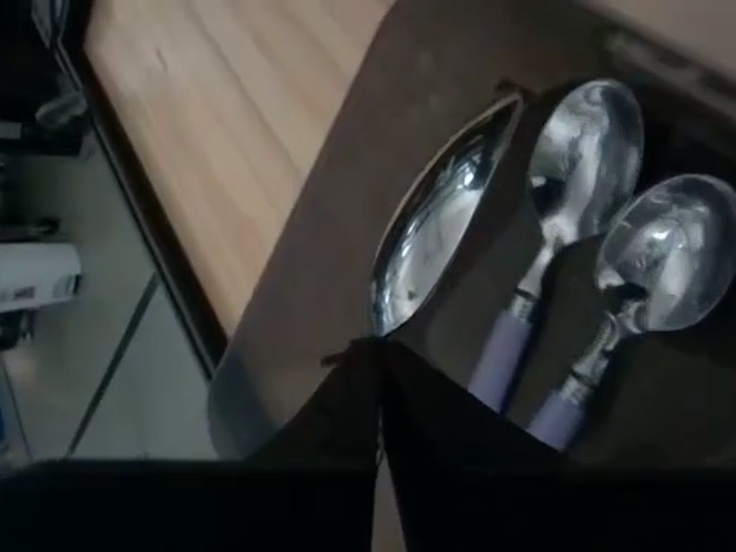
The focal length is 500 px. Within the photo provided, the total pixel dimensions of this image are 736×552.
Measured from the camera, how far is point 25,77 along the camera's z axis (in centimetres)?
219.6

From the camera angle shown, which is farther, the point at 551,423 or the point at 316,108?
the point at 316,108

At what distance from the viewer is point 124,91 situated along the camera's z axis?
39.9 centimetres

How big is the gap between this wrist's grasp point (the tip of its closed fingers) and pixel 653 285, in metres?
0.095

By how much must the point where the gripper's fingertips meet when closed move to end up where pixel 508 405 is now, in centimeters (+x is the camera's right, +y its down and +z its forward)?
(4.9, 3.0, 8.4)

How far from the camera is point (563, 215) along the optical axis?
163 millimetres

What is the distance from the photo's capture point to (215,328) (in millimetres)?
338

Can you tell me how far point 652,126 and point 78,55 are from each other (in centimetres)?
47.7

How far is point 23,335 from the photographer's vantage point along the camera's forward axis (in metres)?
3.256

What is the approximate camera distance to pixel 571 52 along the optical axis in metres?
0.174

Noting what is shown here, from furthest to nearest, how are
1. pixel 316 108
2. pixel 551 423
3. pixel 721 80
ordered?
pixel 316 108
pixel 551 423
pixel 721 80

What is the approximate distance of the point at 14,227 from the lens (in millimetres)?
2794

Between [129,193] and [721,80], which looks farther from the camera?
[129,193]

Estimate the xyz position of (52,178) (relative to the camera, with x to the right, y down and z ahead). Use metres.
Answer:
(-1.863, -0.575, 2.824)

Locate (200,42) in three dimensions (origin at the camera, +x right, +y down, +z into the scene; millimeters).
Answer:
(-111, -154, 322)

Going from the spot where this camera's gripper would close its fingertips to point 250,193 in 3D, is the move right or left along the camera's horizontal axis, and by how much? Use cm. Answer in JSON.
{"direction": "left", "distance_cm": 7.7}

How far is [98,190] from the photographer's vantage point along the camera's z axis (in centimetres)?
241.2

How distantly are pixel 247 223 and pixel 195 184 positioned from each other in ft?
0.215

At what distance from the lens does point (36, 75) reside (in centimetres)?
221.9

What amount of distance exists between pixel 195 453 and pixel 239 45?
204.3 cm

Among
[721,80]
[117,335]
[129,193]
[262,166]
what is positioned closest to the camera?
[721,80]

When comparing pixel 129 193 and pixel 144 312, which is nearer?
pixel 129 193

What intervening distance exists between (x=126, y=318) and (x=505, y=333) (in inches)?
98.05

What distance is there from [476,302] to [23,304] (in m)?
3.081

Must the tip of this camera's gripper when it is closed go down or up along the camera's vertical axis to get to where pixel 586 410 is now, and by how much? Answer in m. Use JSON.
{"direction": "down", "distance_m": 0.027}

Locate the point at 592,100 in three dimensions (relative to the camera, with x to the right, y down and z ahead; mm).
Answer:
(65, -51, 147)
